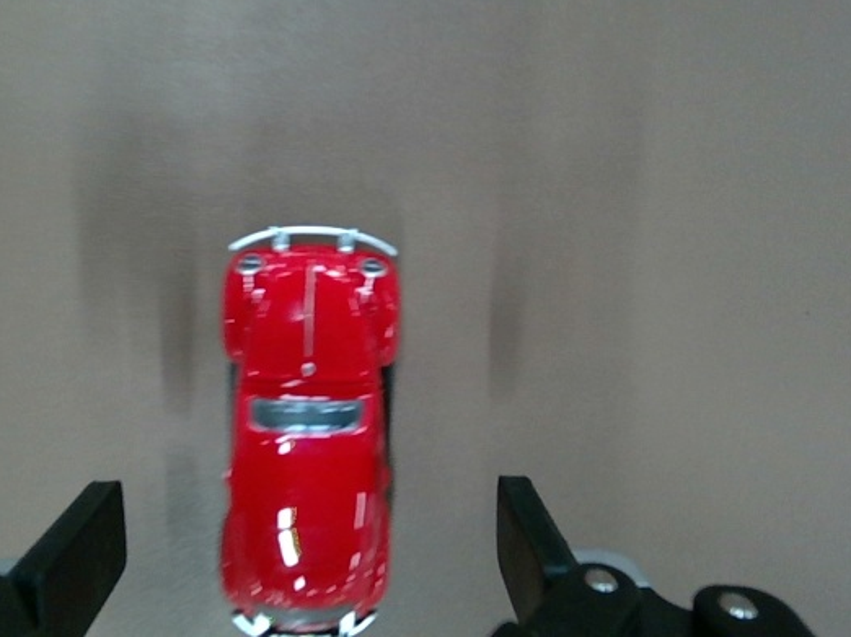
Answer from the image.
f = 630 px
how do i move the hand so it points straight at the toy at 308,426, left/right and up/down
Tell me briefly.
0.0 cm left and 2.2 cm up, then it's aligned.
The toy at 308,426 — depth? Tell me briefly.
Maybe 15.0 cm.
